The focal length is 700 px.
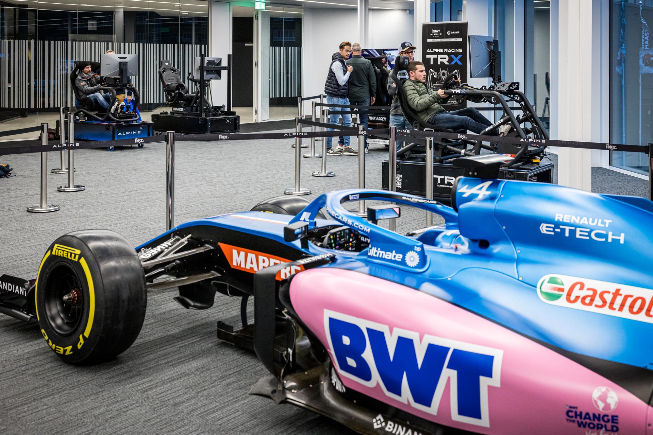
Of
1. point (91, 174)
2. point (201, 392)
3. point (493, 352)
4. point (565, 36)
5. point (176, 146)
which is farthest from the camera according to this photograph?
point (176, 146)

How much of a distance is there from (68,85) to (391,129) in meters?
10.7

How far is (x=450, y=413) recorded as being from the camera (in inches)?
83.3

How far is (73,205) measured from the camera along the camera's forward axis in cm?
688

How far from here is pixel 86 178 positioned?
8664 mm

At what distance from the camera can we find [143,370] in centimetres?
306

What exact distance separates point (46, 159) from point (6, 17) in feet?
26.6

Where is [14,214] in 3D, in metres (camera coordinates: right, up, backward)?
(-2.84, 0.03, -6.40)

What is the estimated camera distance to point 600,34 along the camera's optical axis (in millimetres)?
10031

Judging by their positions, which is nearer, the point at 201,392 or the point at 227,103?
the point at 201,392

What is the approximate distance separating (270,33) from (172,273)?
15316 millimetres

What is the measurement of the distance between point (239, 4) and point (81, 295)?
15.5 m

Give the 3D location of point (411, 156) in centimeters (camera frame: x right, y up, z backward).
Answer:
(92, 66, -756)

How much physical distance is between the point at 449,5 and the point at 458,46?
7.46m

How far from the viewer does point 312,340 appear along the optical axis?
2551 mm

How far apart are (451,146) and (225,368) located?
15.5 ft

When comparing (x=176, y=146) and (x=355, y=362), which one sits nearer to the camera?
(x=355, y=362)

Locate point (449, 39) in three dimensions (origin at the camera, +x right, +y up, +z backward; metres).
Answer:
(1.74, 2.50, -9.91)

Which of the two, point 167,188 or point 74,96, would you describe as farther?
point 74,96

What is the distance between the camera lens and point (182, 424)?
102 inches

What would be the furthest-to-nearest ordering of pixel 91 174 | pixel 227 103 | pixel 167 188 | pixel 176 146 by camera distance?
pixel 227 103 > pixel 176 146 > pixel 91 174 > pixel 167 188

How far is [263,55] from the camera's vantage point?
17734mm

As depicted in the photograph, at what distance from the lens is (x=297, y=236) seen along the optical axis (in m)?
2.66
